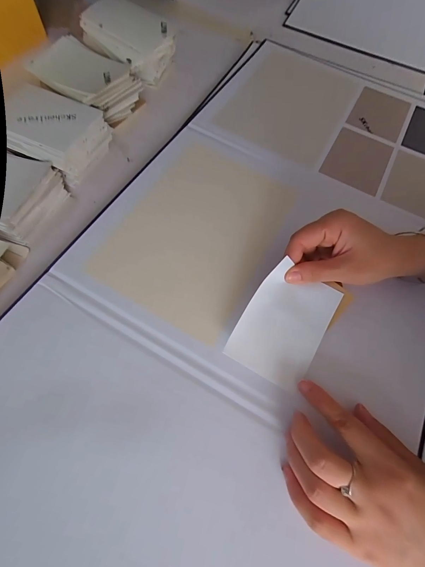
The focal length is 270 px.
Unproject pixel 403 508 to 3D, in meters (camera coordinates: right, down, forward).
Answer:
(0.127, 0.150, 0.181)

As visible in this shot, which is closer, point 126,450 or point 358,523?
point 358,523

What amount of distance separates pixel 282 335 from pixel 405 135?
0.382 m

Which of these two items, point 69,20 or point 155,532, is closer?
point 155,532

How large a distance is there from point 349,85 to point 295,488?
0.579 metres

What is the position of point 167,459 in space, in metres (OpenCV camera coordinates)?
(-0.072, 0.279, 0.433)

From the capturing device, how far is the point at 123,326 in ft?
0.866

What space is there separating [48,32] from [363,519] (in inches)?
30.30

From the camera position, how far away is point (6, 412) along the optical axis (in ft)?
1.214

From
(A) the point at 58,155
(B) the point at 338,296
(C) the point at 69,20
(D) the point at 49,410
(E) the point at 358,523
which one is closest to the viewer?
(E) the point at 358,523

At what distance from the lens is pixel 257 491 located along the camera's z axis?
0.418 metres

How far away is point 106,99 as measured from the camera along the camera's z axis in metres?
0.348

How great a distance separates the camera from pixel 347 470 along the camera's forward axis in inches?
7.53

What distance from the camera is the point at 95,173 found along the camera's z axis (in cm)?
36.2

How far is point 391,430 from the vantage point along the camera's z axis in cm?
23.3

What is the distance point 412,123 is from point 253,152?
0.883 feet

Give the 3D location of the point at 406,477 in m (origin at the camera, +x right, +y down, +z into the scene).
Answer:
(0.133, 0.132, 0.186)

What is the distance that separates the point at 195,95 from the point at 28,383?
1.790ft

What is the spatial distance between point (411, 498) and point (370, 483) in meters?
0.026

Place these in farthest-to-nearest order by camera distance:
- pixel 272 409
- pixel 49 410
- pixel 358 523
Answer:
pixel 49 410 → pixel 272 409 → pixel 358 523

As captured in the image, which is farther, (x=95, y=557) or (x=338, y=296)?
(x=95, y=557)

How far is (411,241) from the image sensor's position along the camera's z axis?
0.848 ft

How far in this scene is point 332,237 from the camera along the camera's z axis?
0.254 meters
